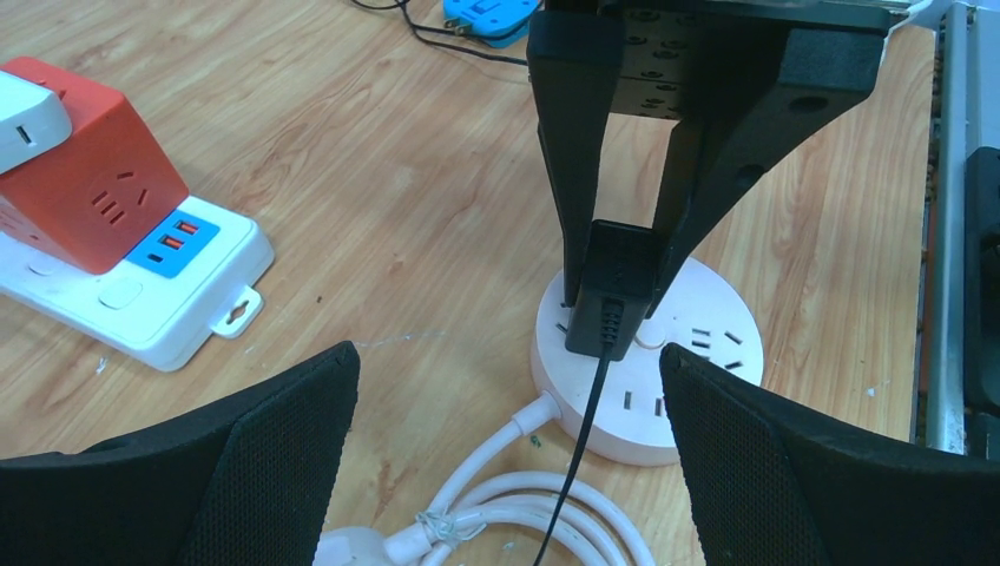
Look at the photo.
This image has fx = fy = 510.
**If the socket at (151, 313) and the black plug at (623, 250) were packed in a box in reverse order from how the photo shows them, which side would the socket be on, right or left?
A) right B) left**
A

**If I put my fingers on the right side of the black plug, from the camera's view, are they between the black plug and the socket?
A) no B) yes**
A

